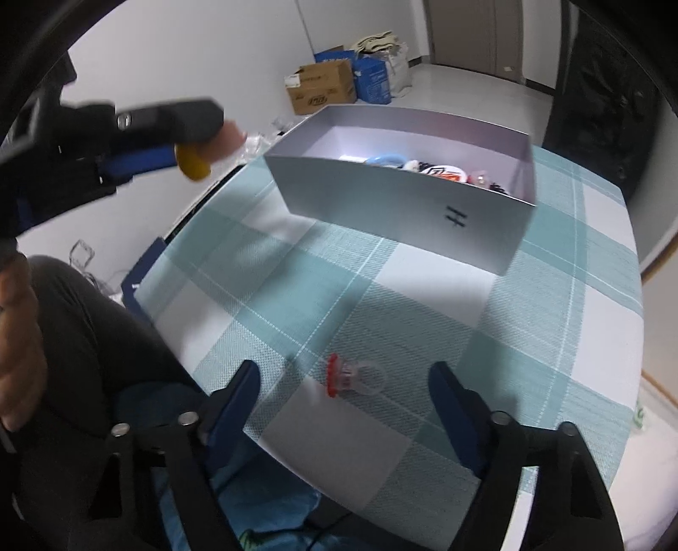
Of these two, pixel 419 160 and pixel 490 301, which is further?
pixel 419 160

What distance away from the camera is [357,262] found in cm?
17.9

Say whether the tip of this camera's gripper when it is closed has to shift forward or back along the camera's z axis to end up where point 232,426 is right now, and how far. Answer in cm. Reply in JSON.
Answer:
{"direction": "back", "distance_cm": 5.3}

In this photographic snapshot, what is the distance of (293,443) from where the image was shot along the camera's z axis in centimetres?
12.6

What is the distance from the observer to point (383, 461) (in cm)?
11.4

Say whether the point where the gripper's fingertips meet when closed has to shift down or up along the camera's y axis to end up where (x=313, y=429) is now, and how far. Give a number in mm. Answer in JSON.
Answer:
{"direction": "down", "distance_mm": 38}

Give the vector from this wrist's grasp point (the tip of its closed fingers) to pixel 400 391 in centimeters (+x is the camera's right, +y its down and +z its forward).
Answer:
(2.8, 1.6, 0.2)

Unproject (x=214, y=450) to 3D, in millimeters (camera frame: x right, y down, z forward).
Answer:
(-40, 47, 61)

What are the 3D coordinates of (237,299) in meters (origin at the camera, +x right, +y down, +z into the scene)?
(-0.081, 0.004, 0.184)

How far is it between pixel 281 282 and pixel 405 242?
0.303 feet

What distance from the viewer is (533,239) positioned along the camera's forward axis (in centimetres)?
15.9

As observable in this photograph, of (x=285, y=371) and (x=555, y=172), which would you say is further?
(x=555, y=172)

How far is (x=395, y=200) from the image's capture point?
148 mm

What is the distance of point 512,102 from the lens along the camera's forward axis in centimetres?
107.7

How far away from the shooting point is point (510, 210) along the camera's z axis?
10.9 centimetres

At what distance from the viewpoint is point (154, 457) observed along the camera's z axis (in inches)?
2.06

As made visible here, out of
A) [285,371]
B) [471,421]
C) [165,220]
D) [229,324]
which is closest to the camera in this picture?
[471,421]

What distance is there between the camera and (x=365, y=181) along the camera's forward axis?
0.477 feet

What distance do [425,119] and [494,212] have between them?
116 millimetres

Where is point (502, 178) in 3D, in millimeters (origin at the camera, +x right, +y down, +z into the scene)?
(133, -98, 177)

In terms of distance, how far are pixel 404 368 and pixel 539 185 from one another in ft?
0.716

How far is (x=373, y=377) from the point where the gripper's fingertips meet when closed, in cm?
2.0

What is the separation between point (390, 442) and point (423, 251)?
0.123m

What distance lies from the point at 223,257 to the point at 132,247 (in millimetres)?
924

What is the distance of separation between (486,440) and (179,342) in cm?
20.8

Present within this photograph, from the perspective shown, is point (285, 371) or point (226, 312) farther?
point (226, 312)

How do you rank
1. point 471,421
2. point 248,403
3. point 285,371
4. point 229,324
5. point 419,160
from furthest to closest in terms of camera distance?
point 419,160
point 229,324
point 285,371
point 248,403
point 471,421
